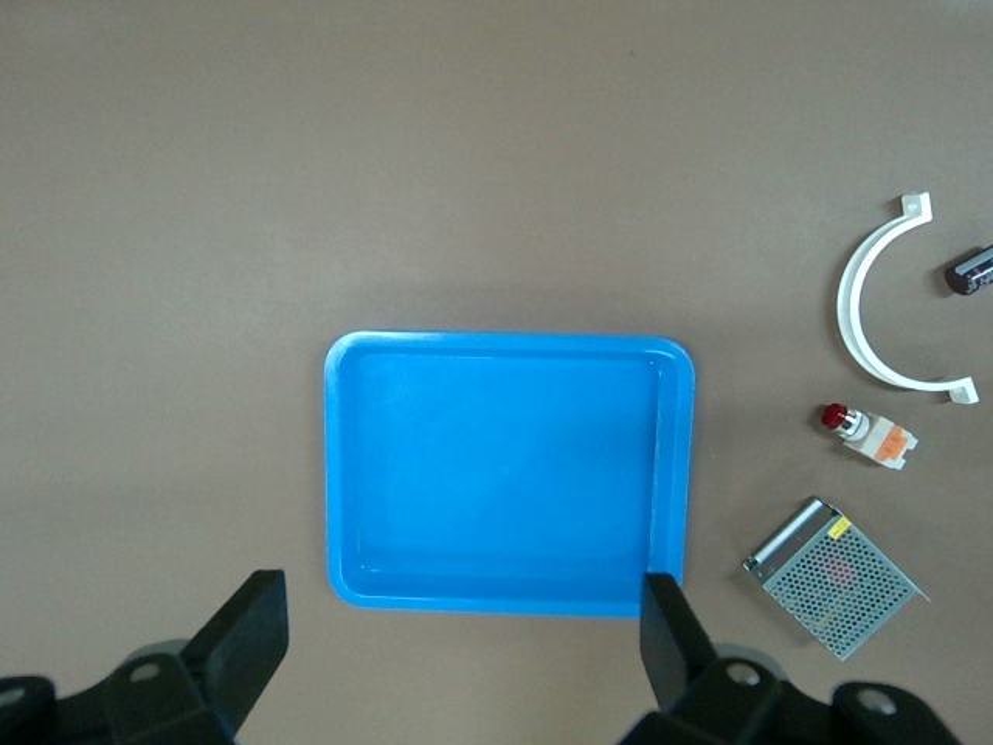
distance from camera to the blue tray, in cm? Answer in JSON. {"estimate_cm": 58.3}
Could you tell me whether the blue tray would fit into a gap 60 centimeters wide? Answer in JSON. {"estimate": true}
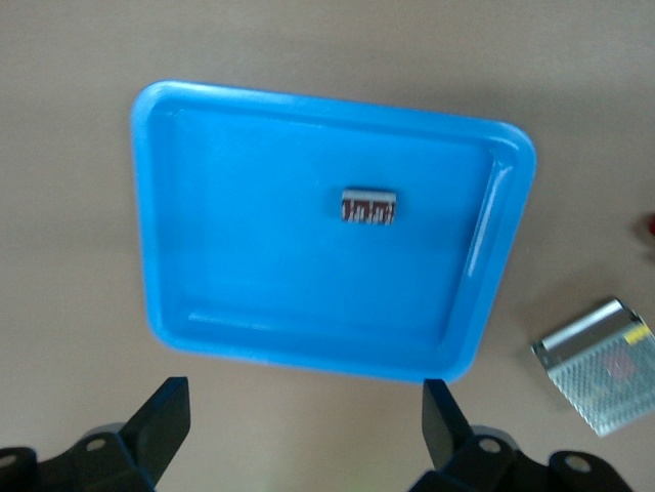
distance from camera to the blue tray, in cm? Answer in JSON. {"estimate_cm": 40.6}
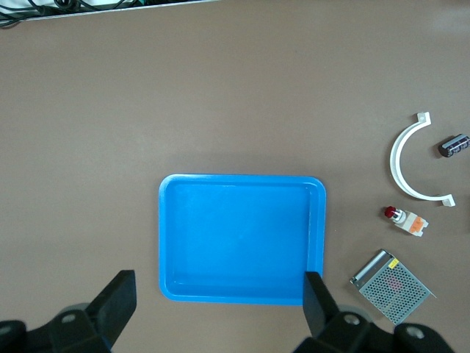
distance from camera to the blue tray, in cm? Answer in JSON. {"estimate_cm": 60.5}
